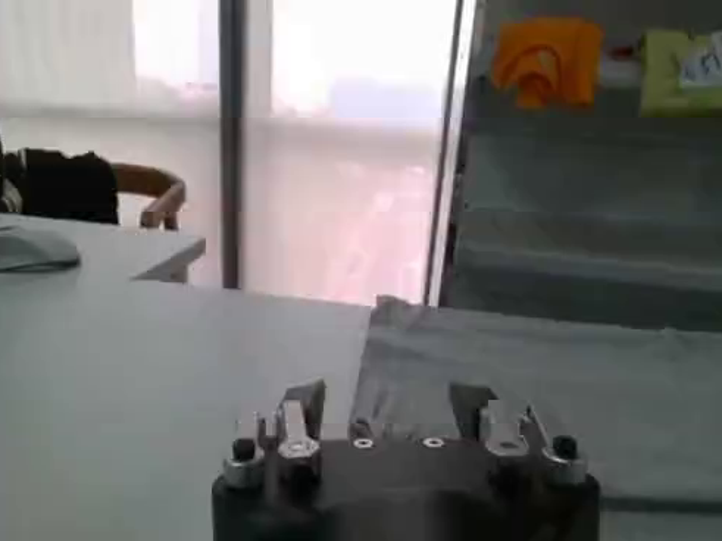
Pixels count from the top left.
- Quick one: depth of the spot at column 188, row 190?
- Approx. 171.9 cm
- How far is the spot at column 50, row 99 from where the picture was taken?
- Approx. 169.2 cm
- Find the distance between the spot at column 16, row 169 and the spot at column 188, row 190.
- Approx. 50.9 cm
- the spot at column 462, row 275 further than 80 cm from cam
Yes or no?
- Yes
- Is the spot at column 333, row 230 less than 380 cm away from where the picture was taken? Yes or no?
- Yes
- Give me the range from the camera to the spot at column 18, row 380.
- Approx. 32.4 cm
